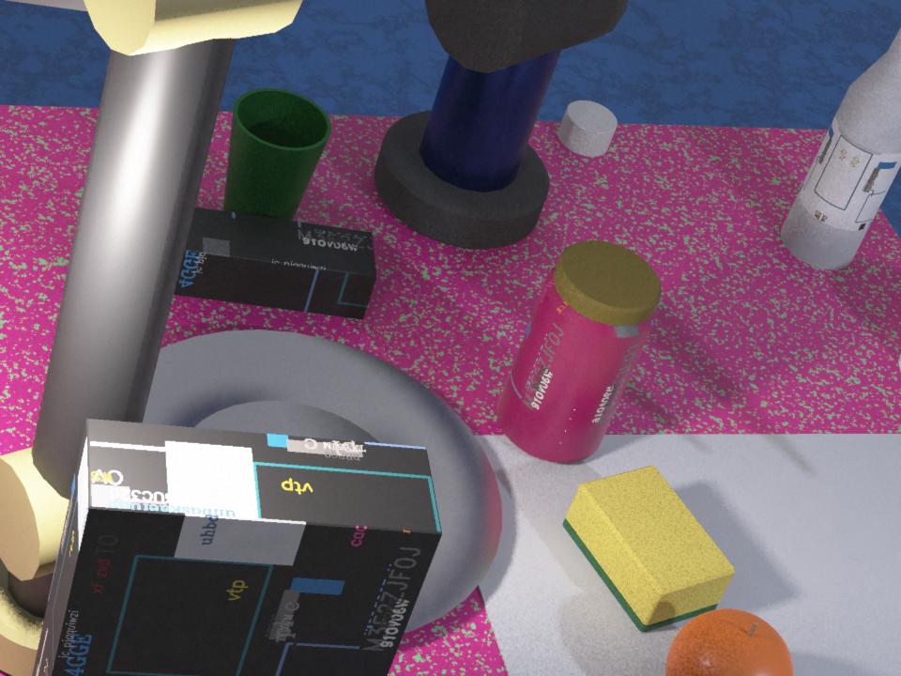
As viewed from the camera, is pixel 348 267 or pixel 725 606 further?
pixel 348 267

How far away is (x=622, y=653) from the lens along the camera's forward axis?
4.114 feet

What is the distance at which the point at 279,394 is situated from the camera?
4.373 feet

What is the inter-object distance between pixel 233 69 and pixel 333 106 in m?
0.144

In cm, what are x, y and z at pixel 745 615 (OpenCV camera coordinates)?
(17.2, 16.2, 121.2)

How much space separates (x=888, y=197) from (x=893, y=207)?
0.068ft

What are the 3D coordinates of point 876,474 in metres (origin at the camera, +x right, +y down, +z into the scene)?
(0.295, 0.095, 1.440)

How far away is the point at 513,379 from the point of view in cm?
134.4

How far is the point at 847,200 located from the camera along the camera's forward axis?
156.3 centimetres

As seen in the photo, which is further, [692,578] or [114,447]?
[692,578]

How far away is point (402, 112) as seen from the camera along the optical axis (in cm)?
281.1

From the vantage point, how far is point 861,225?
1.583 meters

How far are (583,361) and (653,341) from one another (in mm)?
201

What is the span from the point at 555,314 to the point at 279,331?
0.192m

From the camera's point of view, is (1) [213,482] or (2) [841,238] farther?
(2) [841,238]

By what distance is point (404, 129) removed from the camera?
153.5 cm

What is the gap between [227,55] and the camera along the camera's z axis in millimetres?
893
